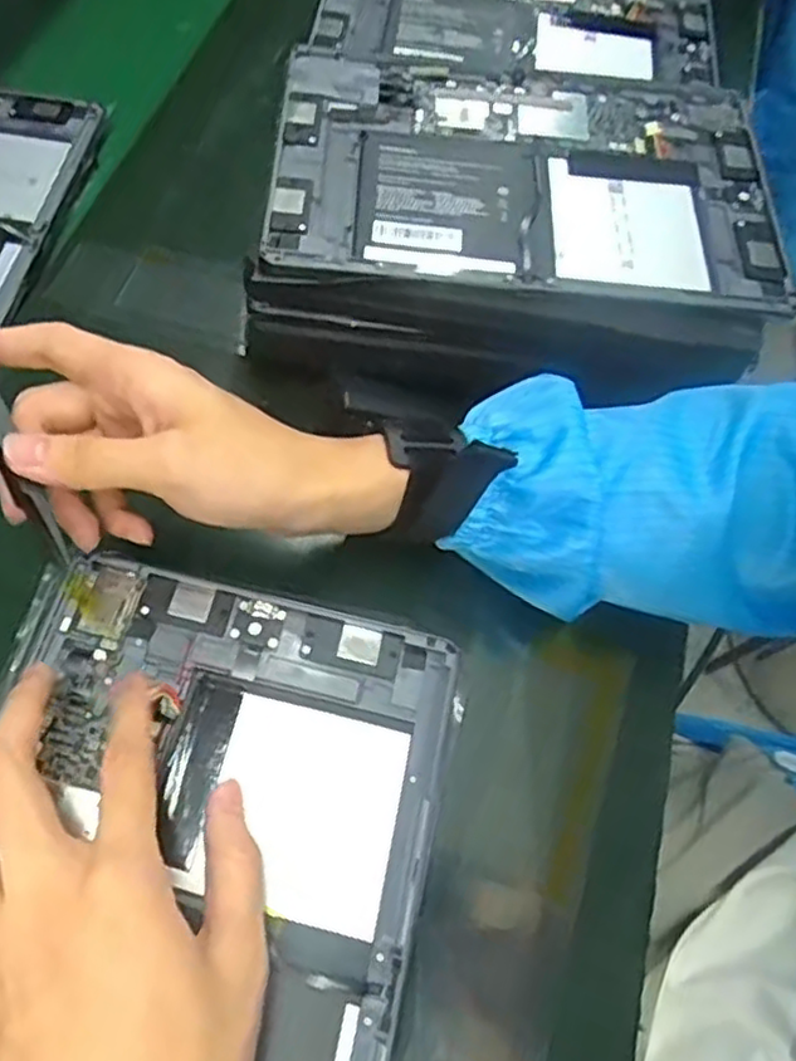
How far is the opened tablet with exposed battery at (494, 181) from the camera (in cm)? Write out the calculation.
Edge pixels: (275, 165), (771, 207)
Actual size: about 26.0 cm
Size in pixels = sqrt((771 - 275)^2 + (207 - 165)^2) = 498 px
Focal length: about 790 px
Depth = focal length * actual size / size in pixels = 790 * 26.0 / 498 = 41.2 cm
